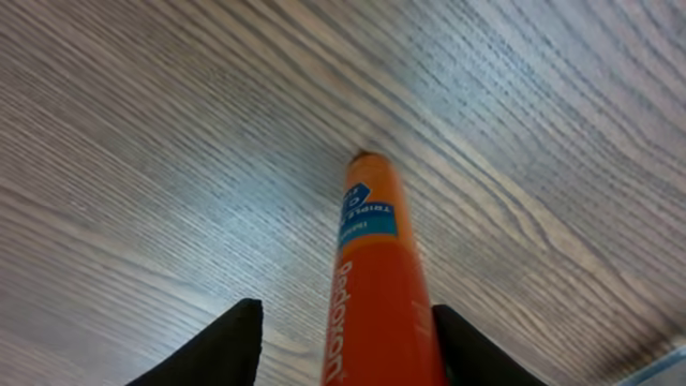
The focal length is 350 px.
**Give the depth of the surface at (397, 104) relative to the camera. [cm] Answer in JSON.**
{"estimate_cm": 15.6}

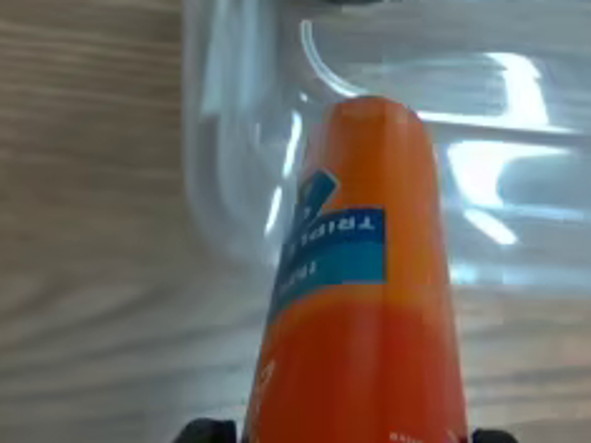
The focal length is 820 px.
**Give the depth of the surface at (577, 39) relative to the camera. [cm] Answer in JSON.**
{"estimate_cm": 24.5}

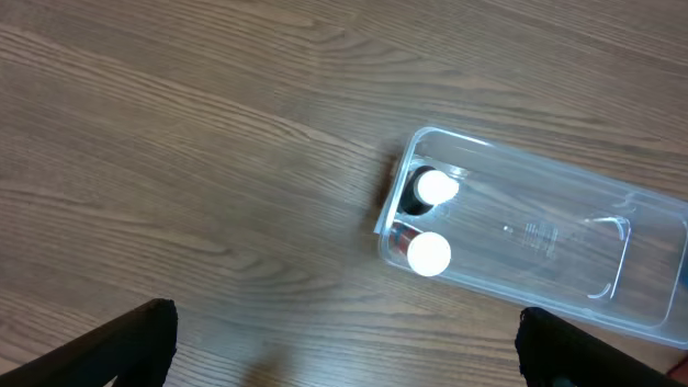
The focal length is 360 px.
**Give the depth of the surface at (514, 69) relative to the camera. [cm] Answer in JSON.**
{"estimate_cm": 43.1}

